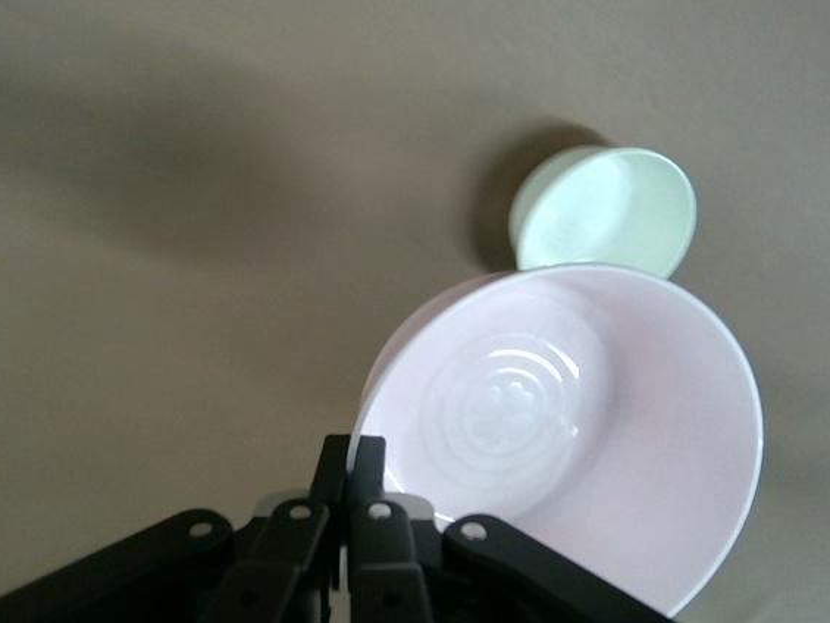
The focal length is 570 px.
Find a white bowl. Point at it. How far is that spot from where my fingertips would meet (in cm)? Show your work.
Where the fingertips would meet: at (353, 492), depth ≈ 16.4 cm
White bowl: at (601, 204), depth ≈ 39.2 cm
Ahead = object depth - fingertip depth = 39.2 - 16.4 = 22.8 cm
Right of the fingertips ≈ 15.7 cm
Down from the fingertips ≈ -11.2 cm
Total distance = sqrt(ahead^2 + right^2 + down^2) = sqrt(22.8^2 + 15.7^2 + (-11.2)^2) = 29.9 cm
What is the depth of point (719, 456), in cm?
17.0
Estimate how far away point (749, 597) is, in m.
0.73
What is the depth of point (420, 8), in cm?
31.3
